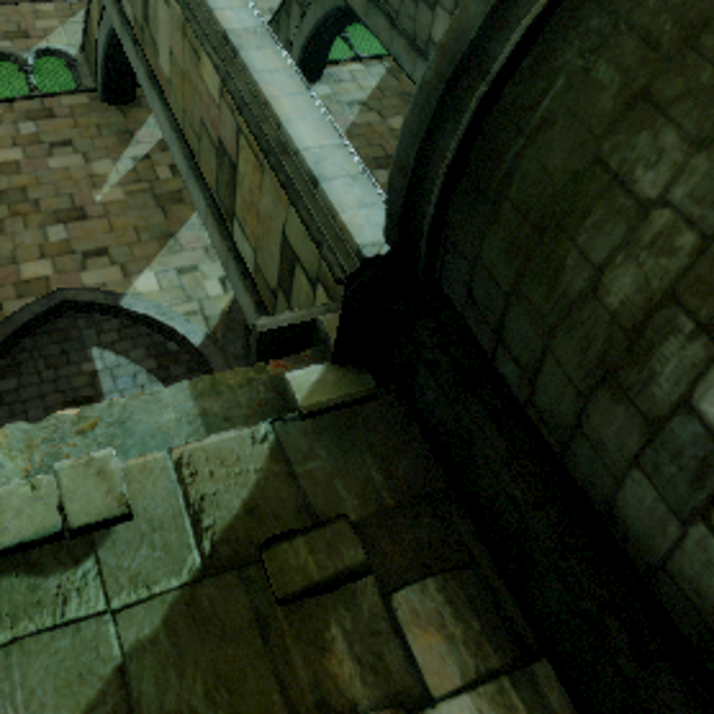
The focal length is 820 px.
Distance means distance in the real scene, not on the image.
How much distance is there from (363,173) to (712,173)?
3.76 m

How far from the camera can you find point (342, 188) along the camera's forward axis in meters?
6.82

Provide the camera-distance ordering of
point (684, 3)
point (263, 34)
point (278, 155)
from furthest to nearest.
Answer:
point (263, 34) > point (278, 155) > point (684, 3)

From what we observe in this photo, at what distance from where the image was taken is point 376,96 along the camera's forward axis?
58.1 feet

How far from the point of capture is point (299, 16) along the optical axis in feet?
54.5

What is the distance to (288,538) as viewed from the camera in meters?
5.02

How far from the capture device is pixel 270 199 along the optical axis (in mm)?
7671

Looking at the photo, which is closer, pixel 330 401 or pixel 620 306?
pixel 620 306

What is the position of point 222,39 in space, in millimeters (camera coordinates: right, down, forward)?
(-1413, -3323, 8176)

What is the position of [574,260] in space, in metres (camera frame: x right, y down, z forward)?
(1.12, -0.52, 4.30)

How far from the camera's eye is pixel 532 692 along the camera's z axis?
4.75m

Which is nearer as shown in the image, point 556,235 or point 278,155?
point 556,235

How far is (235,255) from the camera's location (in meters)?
9.05

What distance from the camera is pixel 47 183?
14365mm

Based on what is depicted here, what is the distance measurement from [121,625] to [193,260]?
9750mm

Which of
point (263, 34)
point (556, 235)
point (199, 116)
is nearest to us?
point (556, 235)

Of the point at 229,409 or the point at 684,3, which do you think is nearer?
the point at 684,3

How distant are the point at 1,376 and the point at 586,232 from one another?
990 centimetres

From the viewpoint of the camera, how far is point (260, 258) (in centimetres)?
842

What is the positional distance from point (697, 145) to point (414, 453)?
107 inches

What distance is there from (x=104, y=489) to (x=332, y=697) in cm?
175

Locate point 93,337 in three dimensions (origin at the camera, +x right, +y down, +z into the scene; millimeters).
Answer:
(-4056, -346, 12441)

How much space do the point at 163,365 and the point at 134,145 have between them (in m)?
5.44
